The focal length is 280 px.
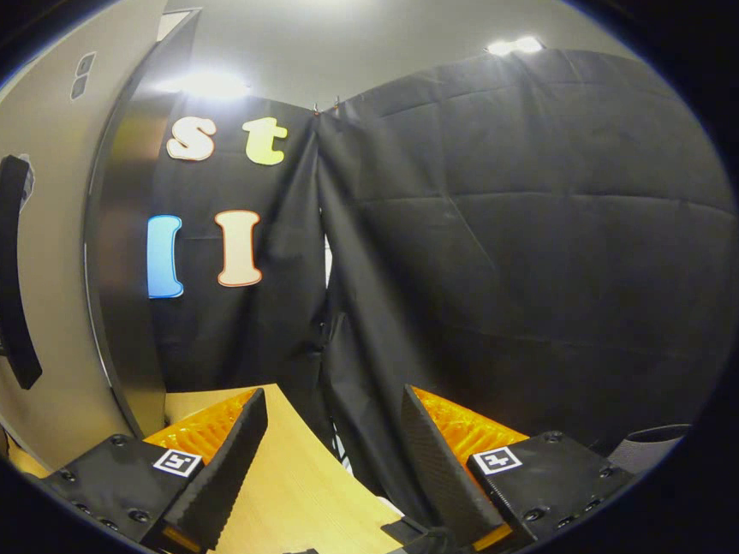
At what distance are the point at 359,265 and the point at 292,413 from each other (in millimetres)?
574

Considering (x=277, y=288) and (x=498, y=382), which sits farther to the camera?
(x=277, y=288)

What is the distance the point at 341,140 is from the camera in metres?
0.95

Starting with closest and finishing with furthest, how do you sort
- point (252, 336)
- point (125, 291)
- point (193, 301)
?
point (125, 291)
point (193, 301)
point (252, 336)

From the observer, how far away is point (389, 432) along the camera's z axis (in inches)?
31.03

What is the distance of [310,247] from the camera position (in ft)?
3.41

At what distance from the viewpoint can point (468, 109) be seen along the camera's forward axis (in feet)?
1.79

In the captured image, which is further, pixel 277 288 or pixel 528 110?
pixel 277 288

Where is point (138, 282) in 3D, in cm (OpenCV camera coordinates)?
(-45.3, 1.1, 39.7)

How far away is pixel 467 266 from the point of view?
1.983 feet

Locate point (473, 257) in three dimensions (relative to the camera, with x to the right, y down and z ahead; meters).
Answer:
(0.239, -0.051, 0.594)

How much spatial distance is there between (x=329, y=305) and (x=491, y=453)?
100.6 centimetres

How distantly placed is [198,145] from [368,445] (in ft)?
4.57

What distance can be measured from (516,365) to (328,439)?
0.92 metres

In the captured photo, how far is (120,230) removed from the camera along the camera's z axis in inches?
10.92

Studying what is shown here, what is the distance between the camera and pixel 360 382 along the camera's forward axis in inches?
35.58

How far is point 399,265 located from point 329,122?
32.41 inches

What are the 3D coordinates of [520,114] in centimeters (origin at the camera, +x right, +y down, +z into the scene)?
(37.1, -42.3, 45.3)

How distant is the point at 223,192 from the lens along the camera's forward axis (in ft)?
2.77

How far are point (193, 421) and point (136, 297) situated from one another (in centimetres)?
46.8

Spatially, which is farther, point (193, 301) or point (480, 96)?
point (193, 301)

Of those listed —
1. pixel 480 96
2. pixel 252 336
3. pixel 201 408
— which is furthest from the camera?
pixel 252 336

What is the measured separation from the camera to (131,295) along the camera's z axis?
348mm
